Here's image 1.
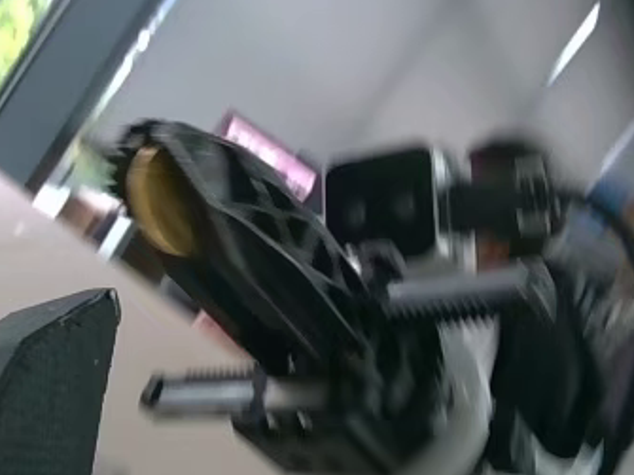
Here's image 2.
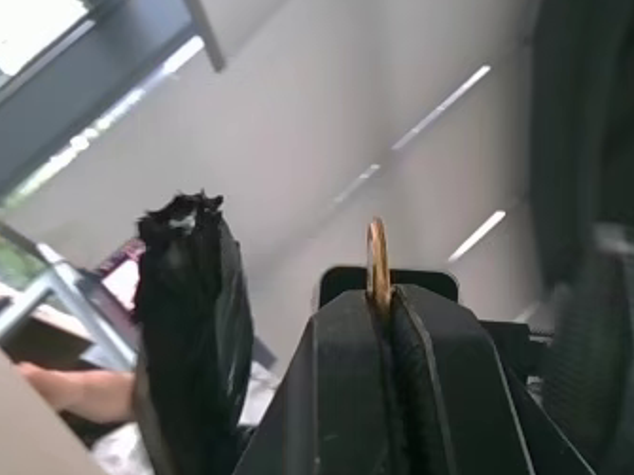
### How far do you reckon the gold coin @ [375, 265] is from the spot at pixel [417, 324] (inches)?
0.9

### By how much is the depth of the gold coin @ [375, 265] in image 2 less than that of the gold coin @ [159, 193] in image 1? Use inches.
1.5

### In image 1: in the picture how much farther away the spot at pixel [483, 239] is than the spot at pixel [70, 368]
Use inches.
5.7

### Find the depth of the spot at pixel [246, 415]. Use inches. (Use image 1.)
7.3

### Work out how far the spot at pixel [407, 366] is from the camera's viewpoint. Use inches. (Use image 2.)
3.0

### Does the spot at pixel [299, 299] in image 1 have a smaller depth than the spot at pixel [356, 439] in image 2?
no

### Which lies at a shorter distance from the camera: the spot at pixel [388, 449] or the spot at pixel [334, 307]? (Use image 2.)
spot at pixel [388, 449]

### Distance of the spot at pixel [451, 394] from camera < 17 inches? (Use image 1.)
yes

